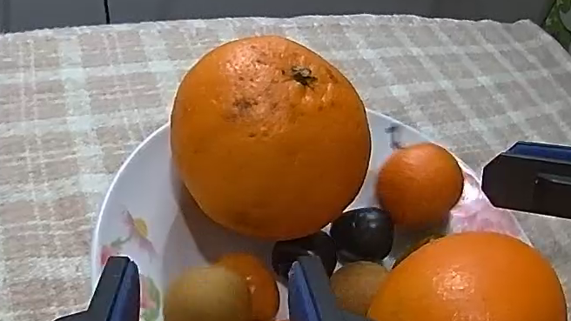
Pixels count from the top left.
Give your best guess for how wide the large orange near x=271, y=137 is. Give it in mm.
70
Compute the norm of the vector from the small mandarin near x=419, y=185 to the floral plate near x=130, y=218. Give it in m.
0.109
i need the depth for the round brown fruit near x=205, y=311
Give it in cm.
15.3
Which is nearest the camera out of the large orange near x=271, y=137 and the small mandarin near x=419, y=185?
large orange
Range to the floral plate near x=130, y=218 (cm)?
17.8
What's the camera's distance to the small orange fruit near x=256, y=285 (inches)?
6.8
